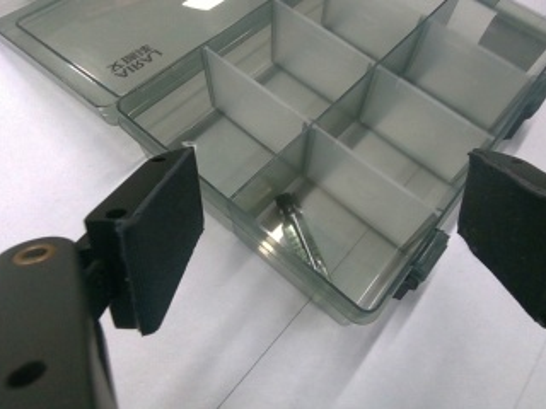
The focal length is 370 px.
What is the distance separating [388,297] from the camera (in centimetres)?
12.4

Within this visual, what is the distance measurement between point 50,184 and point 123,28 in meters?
0.105

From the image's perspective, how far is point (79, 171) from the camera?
0.625 ft

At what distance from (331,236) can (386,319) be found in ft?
0.147

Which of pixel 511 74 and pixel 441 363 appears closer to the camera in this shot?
pixel 441 363

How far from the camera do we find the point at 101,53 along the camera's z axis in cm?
21.3

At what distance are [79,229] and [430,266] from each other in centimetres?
15.4

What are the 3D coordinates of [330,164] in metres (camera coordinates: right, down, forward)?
(0.026, -0.018, 0.164)

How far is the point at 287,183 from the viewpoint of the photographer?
0.181m

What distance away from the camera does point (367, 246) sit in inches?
6.83

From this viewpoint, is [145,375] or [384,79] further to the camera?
[384,79]

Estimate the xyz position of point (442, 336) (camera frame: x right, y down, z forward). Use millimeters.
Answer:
(74, 58, 155)

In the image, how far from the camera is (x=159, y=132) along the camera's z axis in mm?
200

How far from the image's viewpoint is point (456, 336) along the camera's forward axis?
155mm

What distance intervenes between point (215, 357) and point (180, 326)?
20 millimetres

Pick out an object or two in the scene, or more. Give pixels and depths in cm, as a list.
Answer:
- screw (302, 234): 17.6 cm

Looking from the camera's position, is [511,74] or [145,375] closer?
[145,375]

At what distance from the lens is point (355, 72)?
0.611 feet
